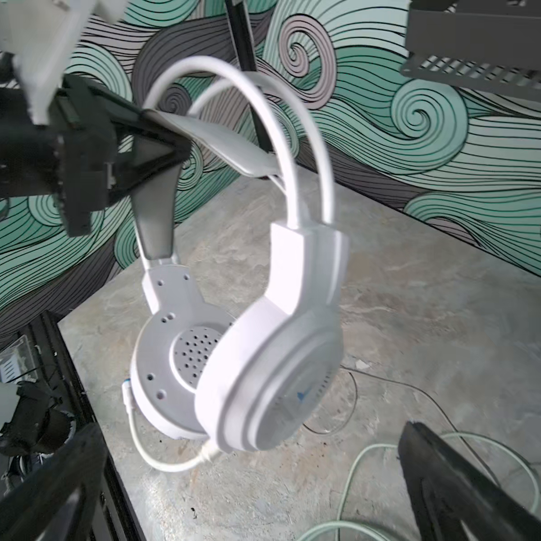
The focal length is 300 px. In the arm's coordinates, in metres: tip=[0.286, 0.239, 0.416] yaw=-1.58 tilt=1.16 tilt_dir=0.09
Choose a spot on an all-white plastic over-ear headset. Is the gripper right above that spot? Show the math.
All-white plastic over-ear headset: at (274, 366)
Going straight down, the gripper lands at: (317, 509)
Error right in the picture ≈ 0.004 m
Error up in the picture ≈ 0.037 m
Picture right, in the arm's axes = (cos(yaw), sin(yaw)) = (cos(-1.58), sin(-1.58)) = (-0.009, -1.000)
Picture up, in the arm's axes = (-sin(yaw), cos(yaw)) = (1.000, -0.009)
Move = error right * picture right + error up * picture up = 0.004 * (-0.009, -1.000) + 0.037 * (1.000, -0.009) = (0.037, -0.004) m
Target = tip + move = (0.286, 0.239) + (0.037, -0.004) = (0.323, 0.235) m
Distance to move = sqrt(0.037^2 + (-0.004)^2) = 0.037 m
Lined up (within 0.02 m)? 0.037 >= 0.02, so no
